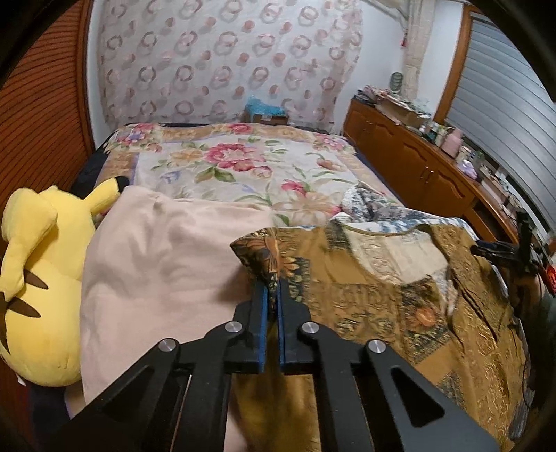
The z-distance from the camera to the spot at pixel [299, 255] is 184 mm.
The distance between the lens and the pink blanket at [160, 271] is 139 mm.
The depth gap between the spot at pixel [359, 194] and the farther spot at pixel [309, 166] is 125 mm.
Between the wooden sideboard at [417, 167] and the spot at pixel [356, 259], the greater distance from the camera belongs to the wooden sideboard at [417, 167].
